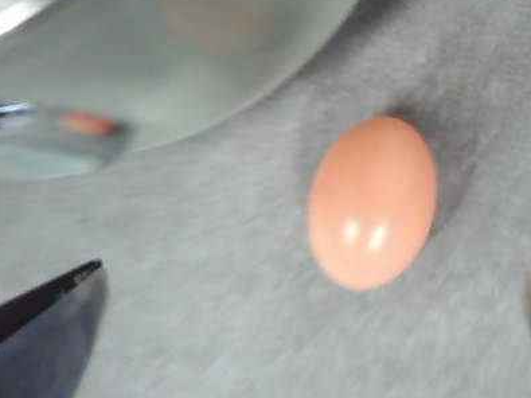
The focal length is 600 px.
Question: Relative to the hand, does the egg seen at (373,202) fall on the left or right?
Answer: right

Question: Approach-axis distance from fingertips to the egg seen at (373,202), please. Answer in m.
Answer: 0.062

